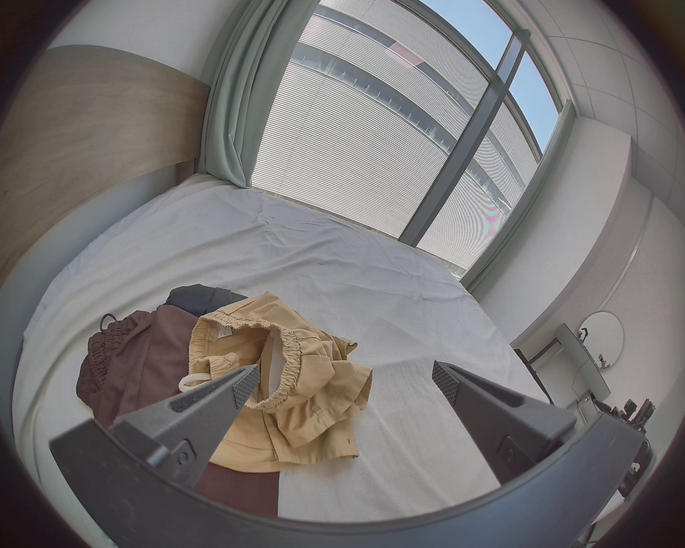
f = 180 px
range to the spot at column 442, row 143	111.9 cm
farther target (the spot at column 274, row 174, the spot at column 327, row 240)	The spot at column 274, row 174
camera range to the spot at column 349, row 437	22.5 cm
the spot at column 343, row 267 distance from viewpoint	69.1 cm
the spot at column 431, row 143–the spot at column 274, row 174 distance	113.3 cm
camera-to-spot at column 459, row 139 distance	110.8 cm
